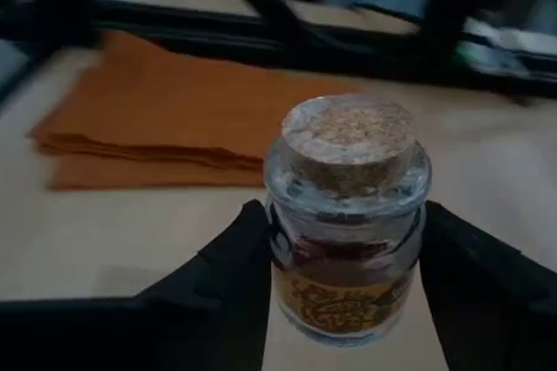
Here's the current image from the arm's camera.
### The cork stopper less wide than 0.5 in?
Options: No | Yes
No

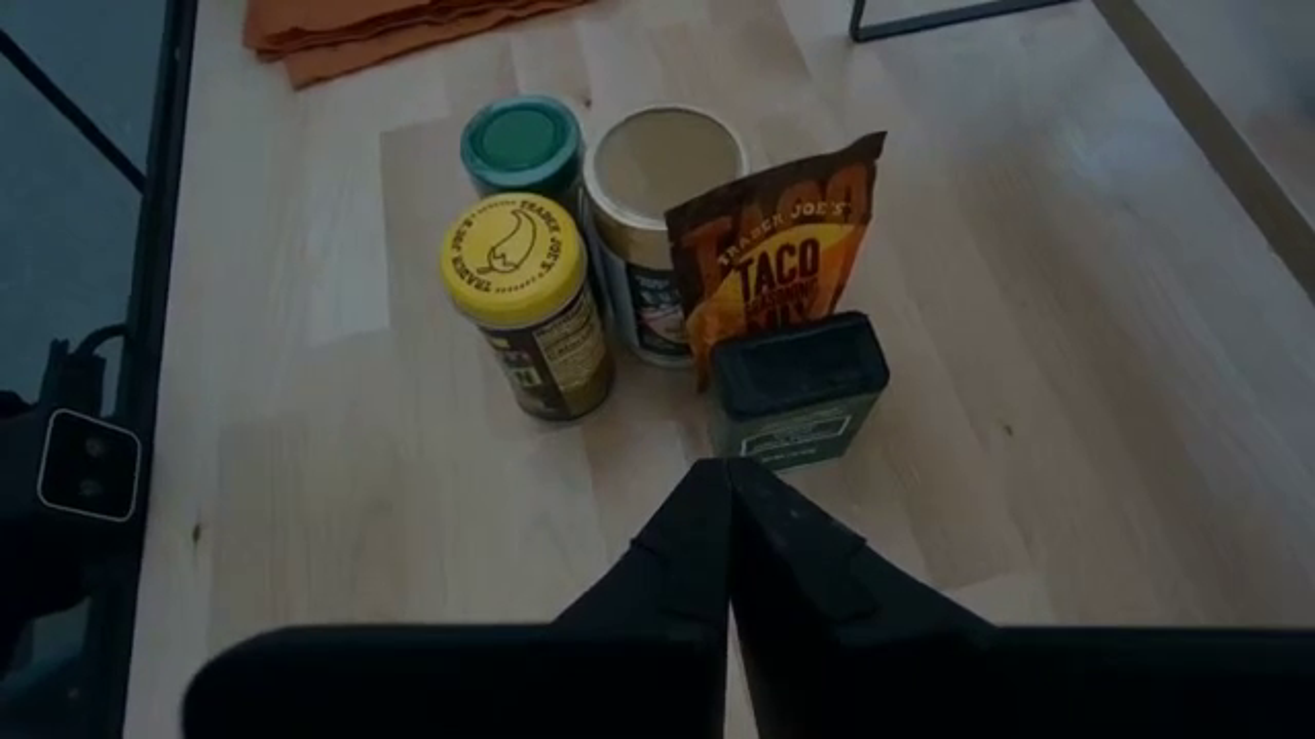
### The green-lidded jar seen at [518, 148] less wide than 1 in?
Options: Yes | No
No

